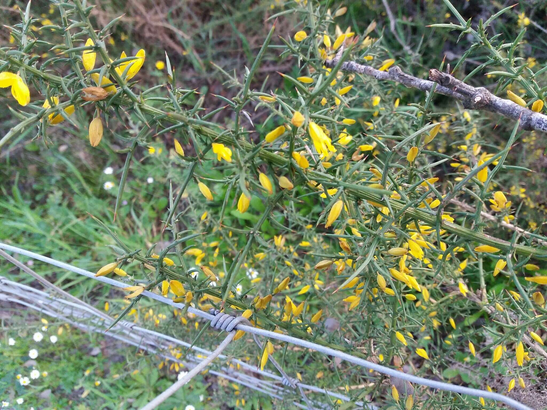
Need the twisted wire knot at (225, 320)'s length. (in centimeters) 2.0 centimeters
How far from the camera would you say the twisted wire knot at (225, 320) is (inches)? 9.5 inches
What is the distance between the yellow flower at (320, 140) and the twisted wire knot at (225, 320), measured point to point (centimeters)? 11.9 centimeters
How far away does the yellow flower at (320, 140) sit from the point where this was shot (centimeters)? 19.0 centimeters
